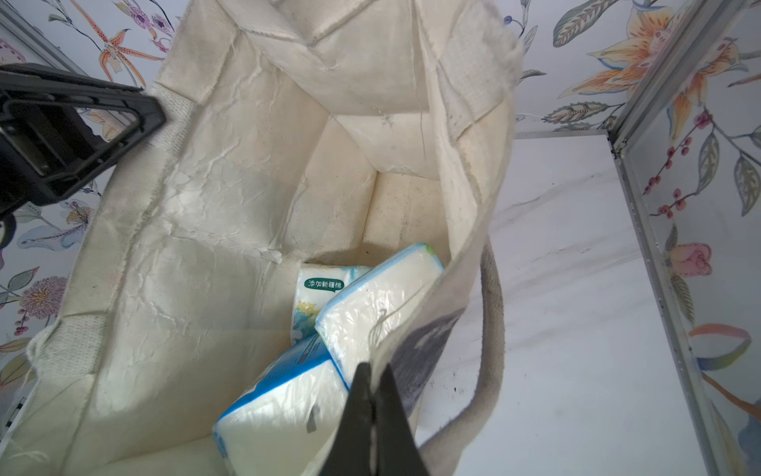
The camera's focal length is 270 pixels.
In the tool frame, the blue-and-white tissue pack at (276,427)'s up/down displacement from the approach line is 10 centimetres down.
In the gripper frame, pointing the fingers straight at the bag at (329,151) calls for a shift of 5 centimetres left and 3 centimetres up.
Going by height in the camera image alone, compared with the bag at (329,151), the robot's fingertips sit lower.
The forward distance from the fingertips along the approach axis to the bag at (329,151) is 23 centimetres.
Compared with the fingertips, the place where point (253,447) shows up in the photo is lower.
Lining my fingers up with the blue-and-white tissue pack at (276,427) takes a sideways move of 6 centimetres left.
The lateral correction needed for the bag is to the left.
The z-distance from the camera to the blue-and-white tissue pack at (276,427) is 17 centimetres.
